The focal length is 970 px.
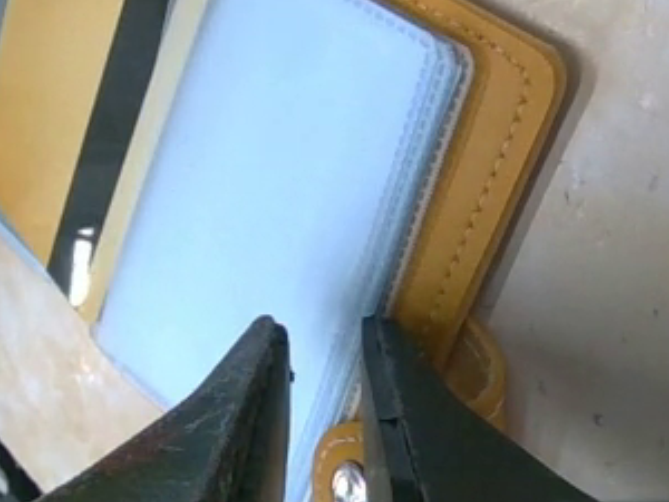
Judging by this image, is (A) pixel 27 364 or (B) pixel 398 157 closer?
(B) pixel 398 157

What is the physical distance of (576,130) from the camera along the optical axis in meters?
0.126

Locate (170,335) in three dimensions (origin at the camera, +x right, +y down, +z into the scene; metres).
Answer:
(-0.031, 0.016, 0.183)

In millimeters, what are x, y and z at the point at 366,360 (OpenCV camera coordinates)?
(4, 14, 129)

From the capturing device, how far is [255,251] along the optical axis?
0.162 metres

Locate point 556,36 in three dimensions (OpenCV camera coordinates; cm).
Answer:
(2.9, -2.8, 12.6)

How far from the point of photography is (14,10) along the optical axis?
0.197 meters

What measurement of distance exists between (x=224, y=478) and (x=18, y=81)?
138 mm

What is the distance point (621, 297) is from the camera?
5.00 inches

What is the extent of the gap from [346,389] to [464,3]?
0.065 metres

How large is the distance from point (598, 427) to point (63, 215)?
11.7 centimetres

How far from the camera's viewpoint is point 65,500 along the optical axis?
0.081m

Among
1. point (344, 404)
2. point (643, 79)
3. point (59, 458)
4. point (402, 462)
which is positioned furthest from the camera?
point (59, 458)

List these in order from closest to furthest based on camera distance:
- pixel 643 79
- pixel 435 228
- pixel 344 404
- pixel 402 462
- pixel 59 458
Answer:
1. pixel 402 462
2. pixel 643 79
3. pixel 435 228
4. pixel 344 404
5. pixel 59 458

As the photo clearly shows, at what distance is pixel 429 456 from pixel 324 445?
7.5 cm

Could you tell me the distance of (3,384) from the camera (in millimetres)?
262

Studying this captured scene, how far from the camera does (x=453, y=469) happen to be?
8.7 centimetres

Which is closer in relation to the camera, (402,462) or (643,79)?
(402,462)

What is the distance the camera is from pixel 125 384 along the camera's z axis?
0.219m

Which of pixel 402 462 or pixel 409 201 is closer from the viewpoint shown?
pixel 402 462

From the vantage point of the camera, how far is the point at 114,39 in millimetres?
175

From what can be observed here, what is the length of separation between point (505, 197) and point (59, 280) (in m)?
0.110

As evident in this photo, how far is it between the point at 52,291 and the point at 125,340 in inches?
1.93
